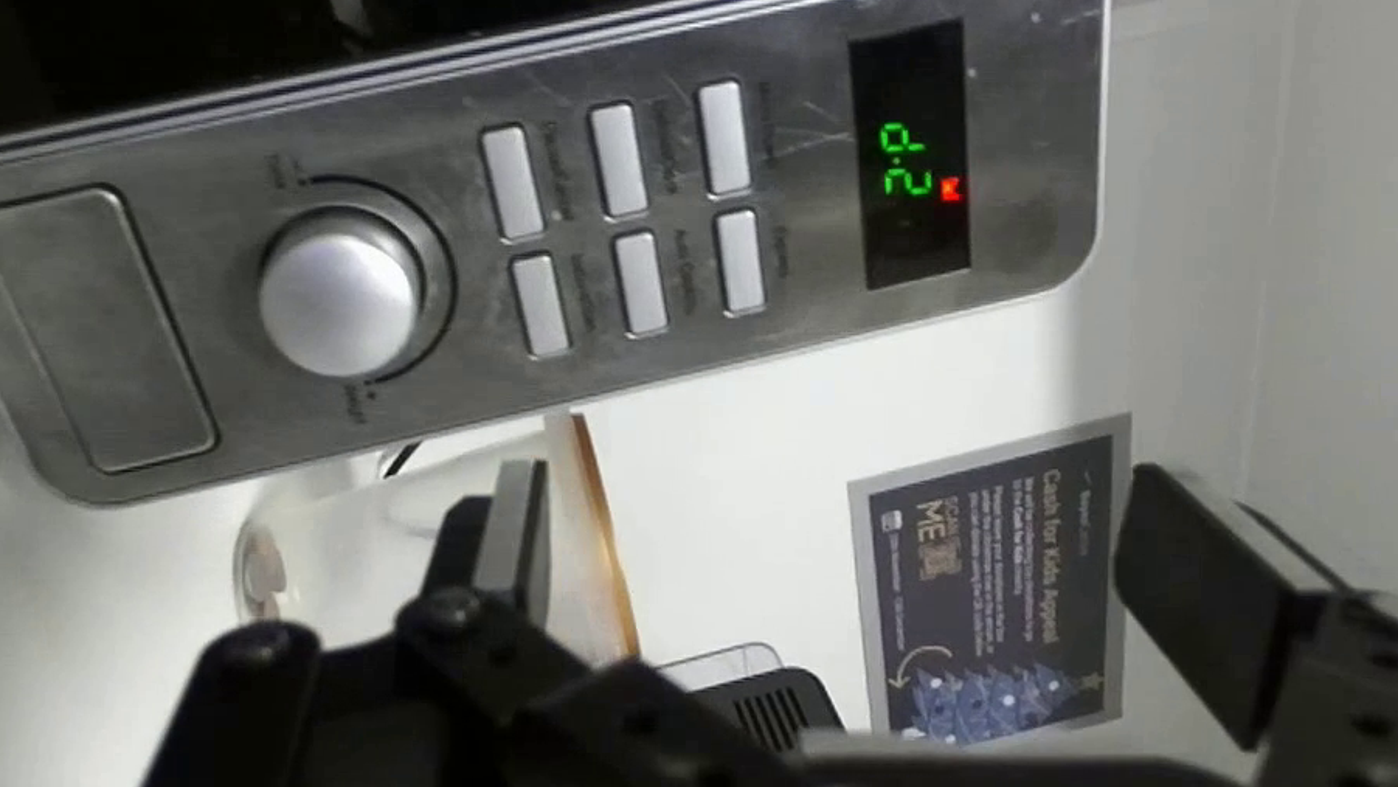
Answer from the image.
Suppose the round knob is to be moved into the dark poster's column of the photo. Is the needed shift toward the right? yes
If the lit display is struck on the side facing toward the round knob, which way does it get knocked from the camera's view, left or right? right
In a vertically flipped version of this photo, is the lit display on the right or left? right
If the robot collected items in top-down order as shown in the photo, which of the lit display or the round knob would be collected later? the round knob
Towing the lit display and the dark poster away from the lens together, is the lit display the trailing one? yes
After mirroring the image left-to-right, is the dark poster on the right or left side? left
